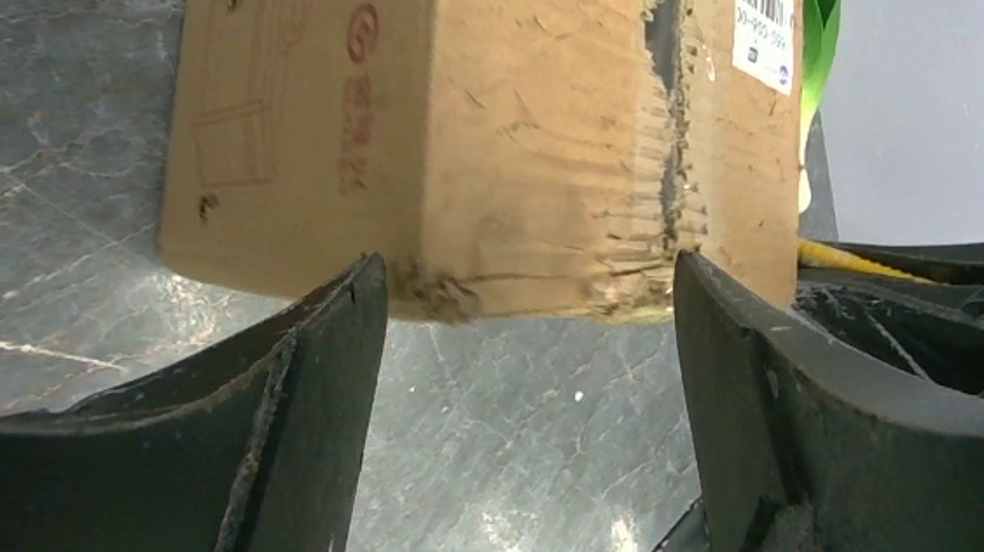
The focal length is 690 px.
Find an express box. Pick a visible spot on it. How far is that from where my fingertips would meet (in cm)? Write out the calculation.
Where the fingertips would meet: pixel (527, 269), depth ≈ 14.9 cm
Express box: pixel (528, 21), depth ≈ 17.0 cm
Forward = object depth - fingertip depth = 17.0 - 14.9 = 2.1 cm
Right of the fingertips ≈ 0.0 cm
Down from the fingertips ≈ -5.9 cm
Total distance = sqrt(forward^2 + right^2 + down^2) = sqrt(2.1^2 + 0.0^2 + (-5.9)^2) = 6.3 cm
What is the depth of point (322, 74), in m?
0.186
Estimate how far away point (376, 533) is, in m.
0.343
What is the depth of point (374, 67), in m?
0.166
